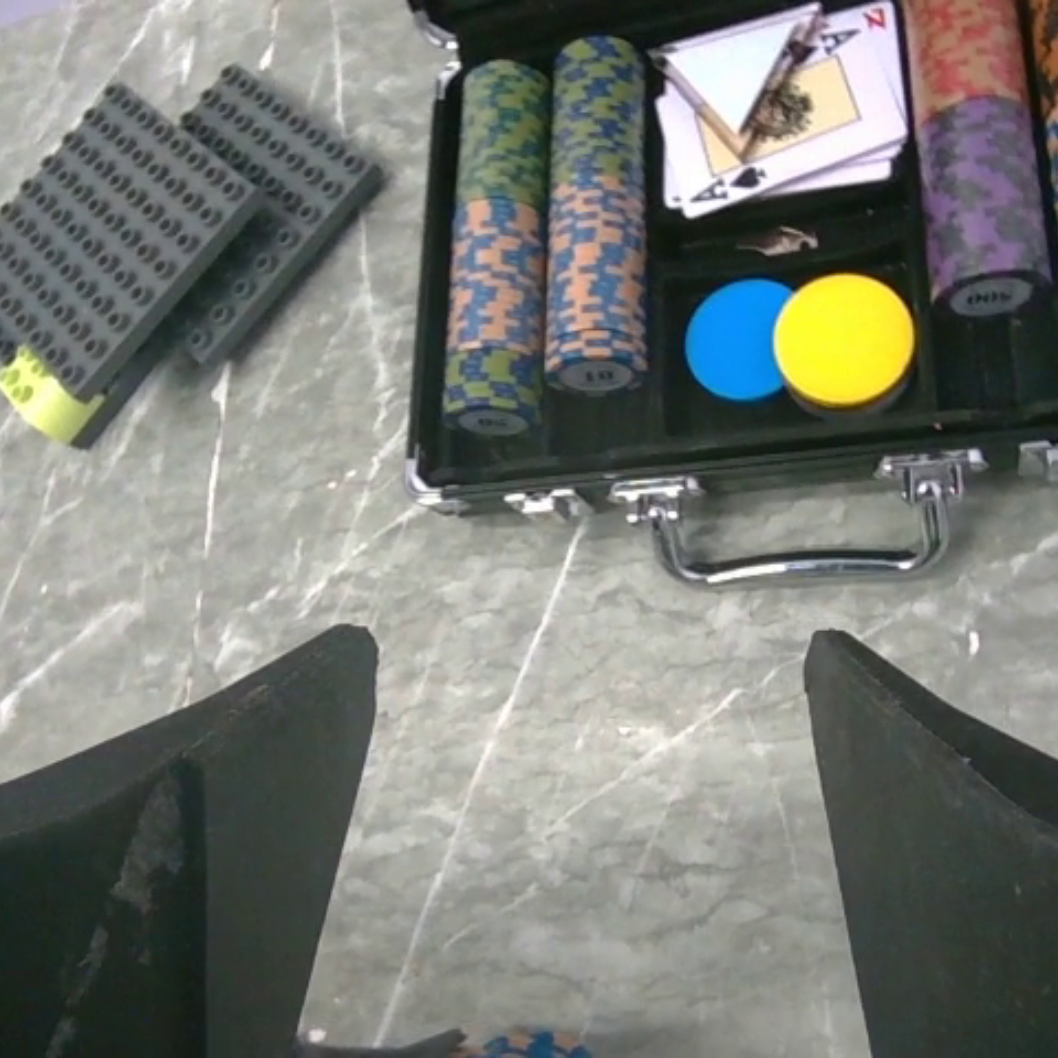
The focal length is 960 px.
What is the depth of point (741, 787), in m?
0.342
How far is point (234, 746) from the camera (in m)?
0.097
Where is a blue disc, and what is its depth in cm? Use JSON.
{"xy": [732, 320], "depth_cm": 37.4}
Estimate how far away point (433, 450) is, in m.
0.386
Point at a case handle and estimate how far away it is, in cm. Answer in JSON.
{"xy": [926, 474], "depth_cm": 31.4}
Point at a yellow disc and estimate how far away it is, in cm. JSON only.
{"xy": [843, 329], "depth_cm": 34.9}
